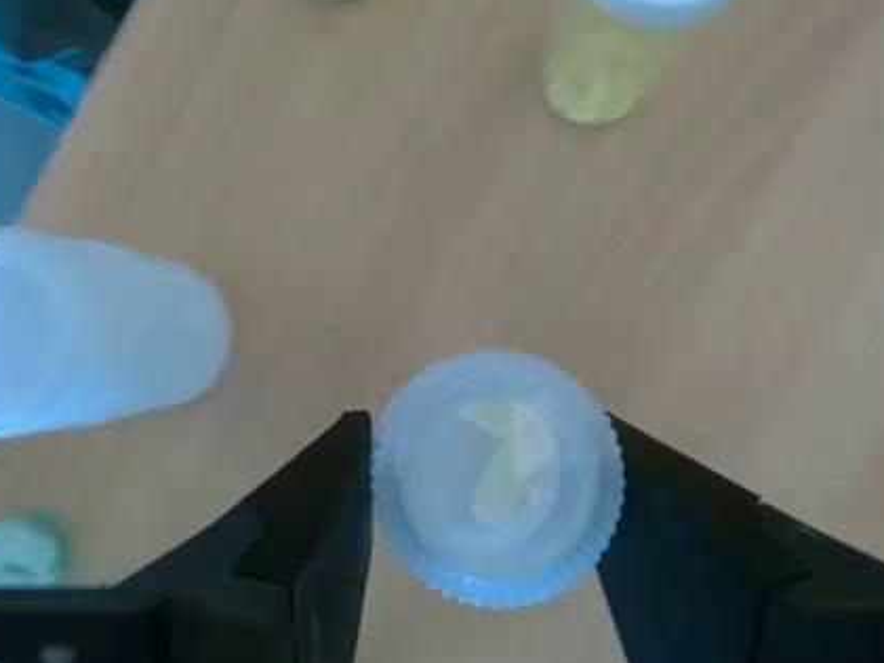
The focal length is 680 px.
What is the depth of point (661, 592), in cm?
7.4
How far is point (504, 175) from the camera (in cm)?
15.2
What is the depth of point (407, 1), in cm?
15.4
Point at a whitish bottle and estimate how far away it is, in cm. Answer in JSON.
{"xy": [62, 339], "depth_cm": 10.0}
